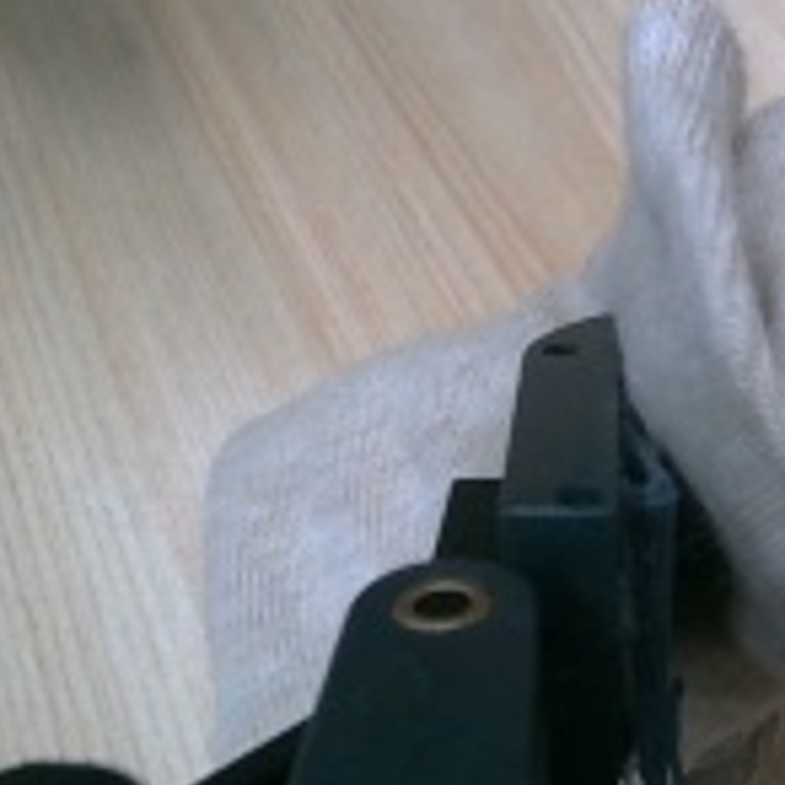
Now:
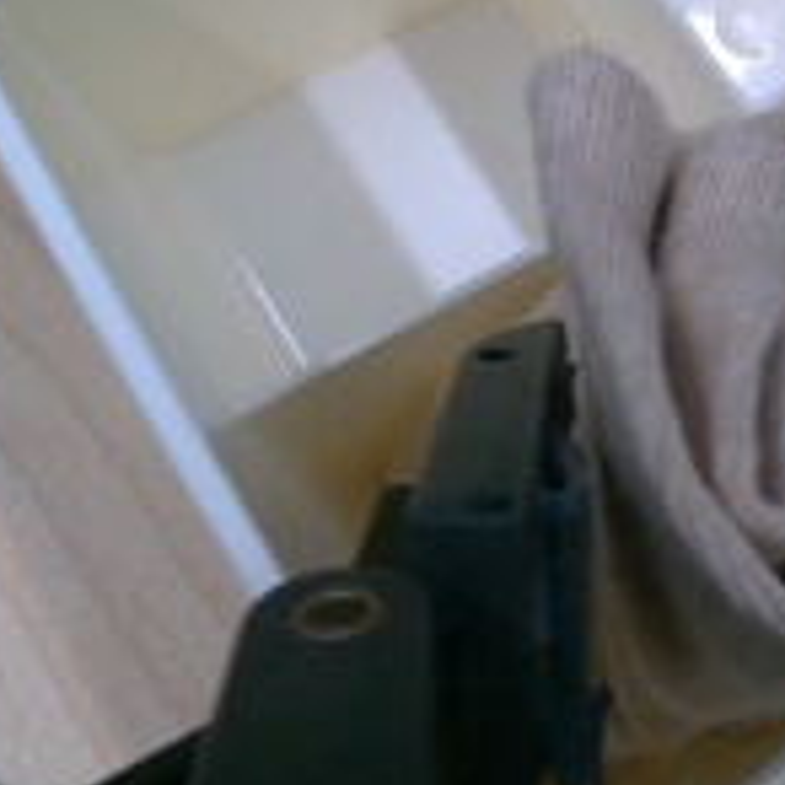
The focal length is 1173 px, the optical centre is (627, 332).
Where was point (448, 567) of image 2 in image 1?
on the gripper
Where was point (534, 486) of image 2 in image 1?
on the gripper
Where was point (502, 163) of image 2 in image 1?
out of view
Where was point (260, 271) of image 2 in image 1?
out of view
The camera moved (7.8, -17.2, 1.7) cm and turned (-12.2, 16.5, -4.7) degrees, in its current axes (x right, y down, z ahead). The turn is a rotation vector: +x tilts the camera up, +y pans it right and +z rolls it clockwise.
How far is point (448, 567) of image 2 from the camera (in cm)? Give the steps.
Match in image 1: it moves with the camera, so can't triangulate
Estimated depth: about 7.0 cm
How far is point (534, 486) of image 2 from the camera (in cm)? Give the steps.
Match in image 1: it moves with the camera, so can't triangulate
Estimated depth: about 7.4 cm
